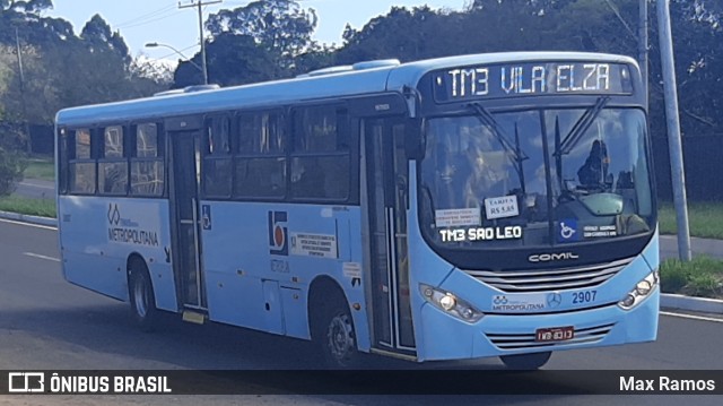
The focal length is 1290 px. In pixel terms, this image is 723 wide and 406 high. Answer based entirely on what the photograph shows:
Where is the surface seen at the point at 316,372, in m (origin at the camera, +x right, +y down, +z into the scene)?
(-0.43, 1.65, 12.55)

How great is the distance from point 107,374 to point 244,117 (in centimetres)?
309

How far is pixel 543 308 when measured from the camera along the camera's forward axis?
10.5 m

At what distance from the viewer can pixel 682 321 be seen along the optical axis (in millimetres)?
15273

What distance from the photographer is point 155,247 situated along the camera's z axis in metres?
16.1

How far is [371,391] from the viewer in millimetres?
11352

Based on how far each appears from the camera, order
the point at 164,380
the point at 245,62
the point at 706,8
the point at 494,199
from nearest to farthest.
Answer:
the point at 494,199
the point at 164,380
the point at 706,8
the point at 245,62

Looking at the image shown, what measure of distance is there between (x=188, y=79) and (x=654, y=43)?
32.9 meters

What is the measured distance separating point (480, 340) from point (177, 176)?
20.0 ft

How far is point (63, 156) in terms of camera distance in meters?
18.8

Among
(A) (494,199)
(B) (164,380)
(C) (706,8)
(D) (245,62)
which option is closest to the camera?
(A) (494,199)

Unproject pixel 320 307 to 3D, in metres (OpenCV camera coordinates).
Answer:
(-0.40, 1.00, 12.48)

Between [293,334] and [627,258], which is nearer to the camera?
[627,258]

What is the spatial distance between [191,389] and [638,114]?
472cm

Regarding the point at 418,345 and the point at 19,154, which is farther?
the point at 19,154

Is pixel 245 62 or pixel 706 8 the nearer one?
pixel 706 8

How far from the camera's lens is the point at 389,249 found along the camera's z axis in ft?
36.4

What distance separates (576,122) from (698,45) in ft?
119

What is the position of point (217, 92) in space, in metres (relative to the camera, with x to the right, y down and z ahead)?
(-1.64, -1.26, 14.70)

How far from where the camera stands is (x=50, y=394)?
11648 mm

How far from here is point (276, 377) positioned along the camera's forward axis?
40.8ft

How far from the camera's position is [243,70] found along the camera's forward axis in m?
69.8

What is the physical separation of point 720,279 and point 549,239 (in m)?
7.44
